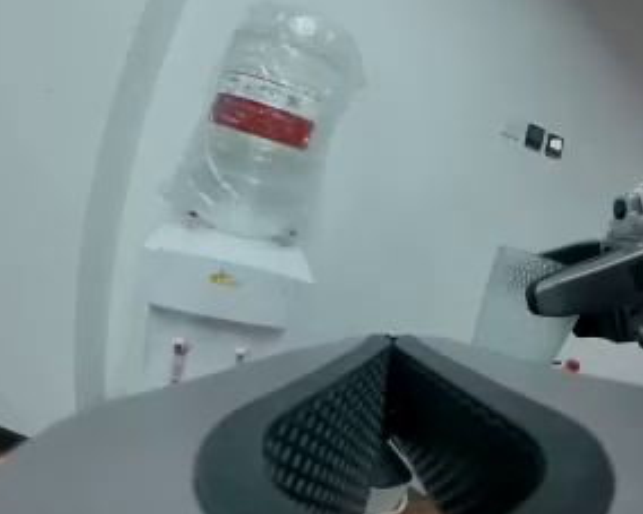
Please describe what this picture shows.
A wrist-mounted camera looks past a dark, textured gripper toward a white water dispenser topped with a plastic-wrapped bottle, while another gripper at the right holds a clear, textured cup.
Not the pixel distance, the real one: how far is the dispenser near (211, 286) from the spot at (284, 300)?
12.8 cm
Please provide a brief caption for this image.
Robot grippers near a water dispenser
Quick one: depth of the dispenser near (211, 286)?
60.3 cm
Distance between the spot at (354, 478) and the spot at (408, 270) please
109.5 cm
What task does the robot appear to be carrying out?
The robot appears to be holding a clear cup near a water dispenser, possibly in order to fill it.
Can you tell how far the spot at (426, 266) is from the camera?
116.4 cm
